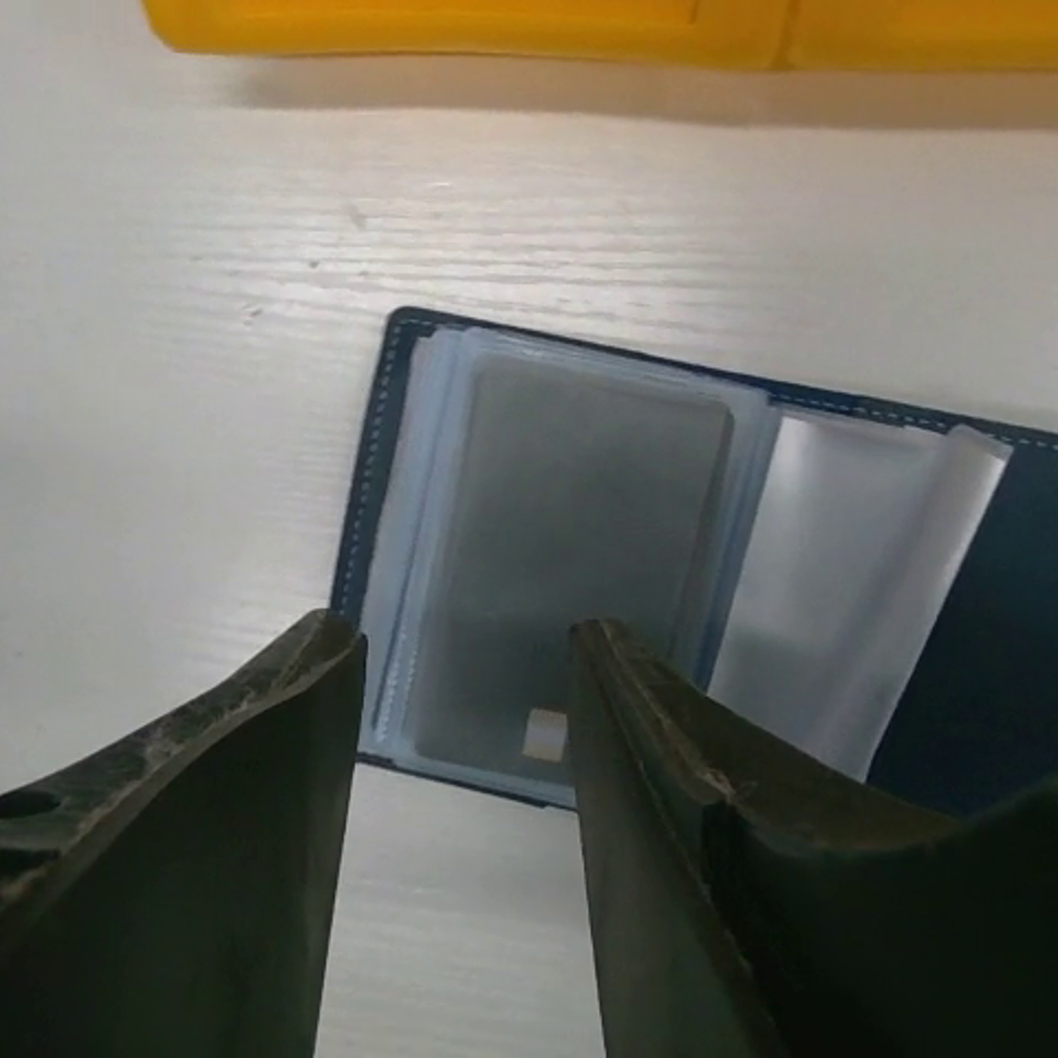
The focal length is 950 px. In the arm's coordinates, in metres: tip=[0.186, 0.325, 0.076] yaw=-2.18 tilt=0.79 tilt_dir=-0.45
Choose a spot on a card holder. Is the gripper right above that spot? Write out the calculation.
Card holder: pixel (565, 501)
Where the gripper would land: (507, 584)
Error right in the picture ~ 0.013 m
Error up in the picture ~ 0.019 m
Picture right, in the arm's axes = (cos(yaw), sin(yaw)) = (cos(-2.18), sin(-2.18)) = (-0.572, -0.820)
Picture up, in the arm's axes = (-sin(yaw), cos(yaw)) = (0.820, -0.572)
Move = error right * picture right + error up * picture up = 0.013 * (-0.572, -0.820) + 0.019 * (0.820, -0.572) = (0.008, -0.022) m
New position = tip + move = (0.186, 0.325) + (0.008, -0.022) = (0.194, 0.303) m
Length of the move = sqrt(0.008**2 + (-0.022)**2) = 0.023 m
Lined up (within 0.02 m)? 0.023 >= 0.02, so no
